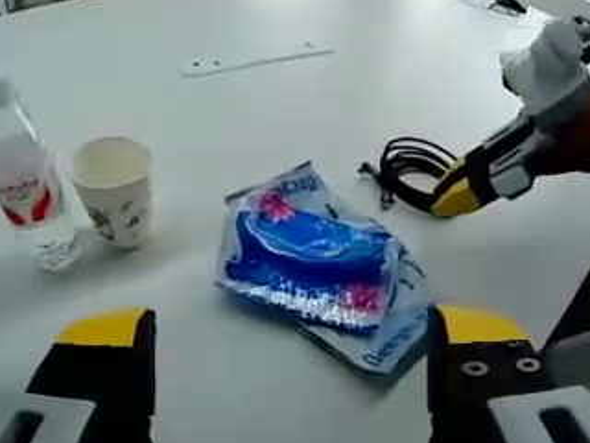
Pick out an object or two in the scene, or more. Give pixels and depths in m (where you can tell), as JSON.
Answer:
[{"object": "blue plastic packet", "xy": [308, 253], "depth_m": 0.311}, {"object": "clear water bottle", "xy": [19, 170]}, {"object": "thin white strip", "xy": [253, 54], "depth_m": 0.630}, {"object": "coiled black cable", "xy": [402, 165]}, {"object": "white round table", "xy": [299, 13], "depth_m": 0.819}, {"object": "paper cup", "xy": [115, 191], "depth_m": 0.268}]

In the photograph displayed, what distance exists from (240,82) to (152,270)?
346mm

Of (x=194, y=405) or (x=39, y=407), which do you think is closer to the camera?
(x=39, y=407)

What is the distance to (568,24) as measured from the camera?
216 mm

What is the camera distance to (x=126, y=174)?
300mm

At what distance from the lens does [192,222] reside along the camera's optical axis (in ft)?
1.19

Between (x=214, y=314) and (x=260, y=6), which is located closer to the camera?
(x=214, y=314)

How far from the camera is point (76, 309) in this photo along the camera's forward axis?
0.28m

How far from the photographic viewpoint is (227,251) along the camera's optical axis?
30.0cm

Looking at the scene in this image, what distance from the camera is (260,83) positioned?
0.56 metres

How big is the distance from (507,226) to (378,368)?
0.25m

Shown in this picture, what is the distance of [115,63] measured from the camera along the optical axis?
1.828ft

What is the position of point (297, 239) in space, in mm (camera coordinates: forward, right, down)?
(338, 2, 15)

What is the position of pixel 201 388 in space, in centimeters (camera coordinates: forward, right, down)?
(25.8, -6.5, 12.3)

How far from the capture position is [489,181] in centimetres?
30.5

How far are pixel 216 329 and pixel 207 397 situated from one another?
0.188 ft

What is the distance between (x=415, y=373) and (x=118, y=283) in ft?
0.82

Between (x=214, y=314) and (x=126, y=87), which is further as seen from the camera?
(x=126, y=87)
